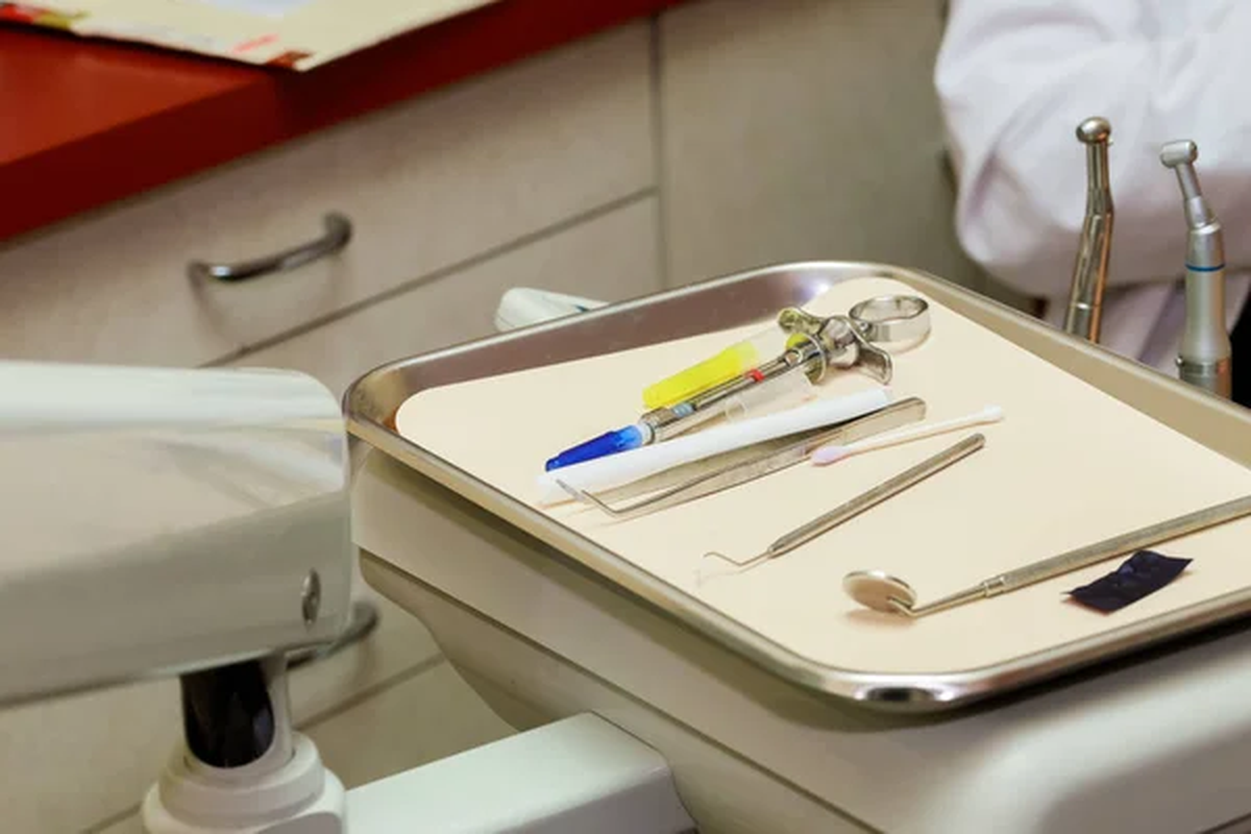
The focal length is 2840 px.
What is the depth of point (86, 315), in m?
1.64
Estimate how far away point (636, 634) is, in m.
1.12
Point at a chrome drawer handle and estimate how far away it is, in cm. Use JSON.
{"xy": [280, 259], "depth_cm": 172.3}
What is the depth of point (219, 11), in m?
1.77
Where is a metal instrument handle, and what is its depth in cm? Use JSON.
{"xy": [1093, 236], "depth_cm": 138.9}
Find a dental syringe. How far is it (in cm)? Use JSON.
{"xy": [693, 418], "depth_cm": 121.2}
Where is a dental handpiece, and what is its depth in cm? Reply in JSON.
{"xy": [1202, 282], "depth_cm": 135.6}
